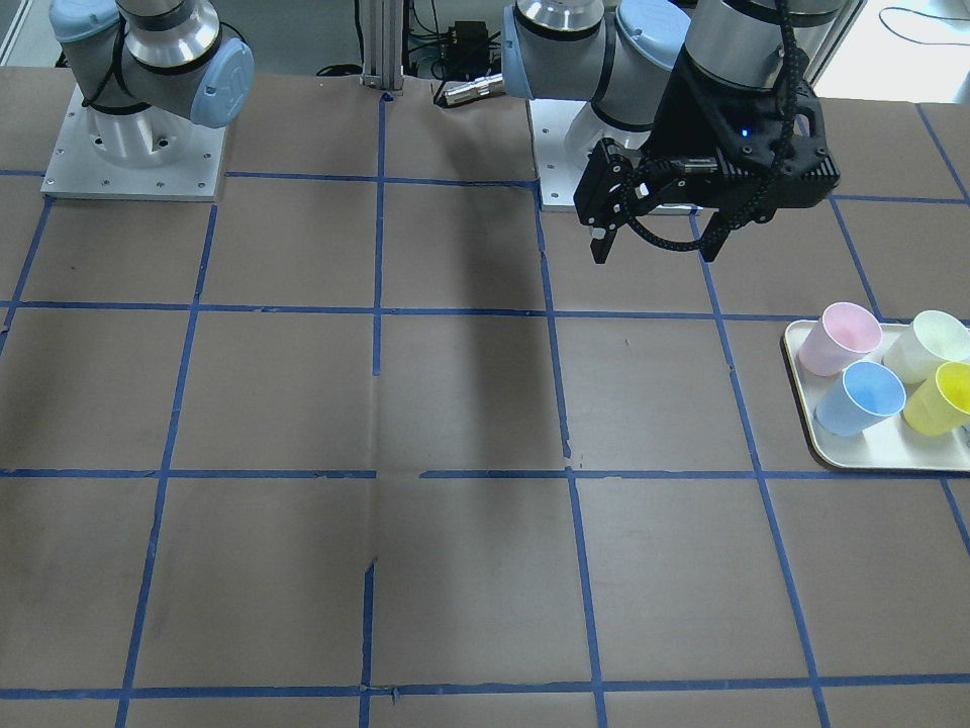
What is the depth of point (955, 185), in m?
1.149
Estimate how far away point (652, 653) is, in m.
0.765
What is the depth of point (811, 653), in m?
0.771
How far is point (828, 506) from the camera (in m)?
0.861
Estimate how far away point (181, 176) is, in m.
1.058
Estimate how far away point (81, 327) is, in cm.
93.8
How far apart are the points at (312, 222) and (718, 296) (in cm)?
59.9
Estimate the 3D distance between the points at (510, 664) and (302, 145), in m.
0.822
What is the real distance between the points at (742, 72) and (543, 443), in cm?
54.6
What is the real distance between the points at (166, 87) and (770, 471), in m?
0.893
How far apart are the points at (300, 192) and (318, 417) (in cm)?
38.1
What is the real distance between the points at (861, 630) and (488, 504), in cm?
43.8
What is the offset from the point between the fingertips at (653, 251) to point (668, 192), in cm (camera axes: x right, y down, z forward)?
-1.2, -2.9, -7.3
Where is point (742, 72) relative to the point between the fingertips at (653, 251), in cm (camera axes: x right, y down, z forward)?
-0.1, -7.6, -16.6
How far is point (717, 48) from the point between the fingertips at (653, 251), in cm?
18.8
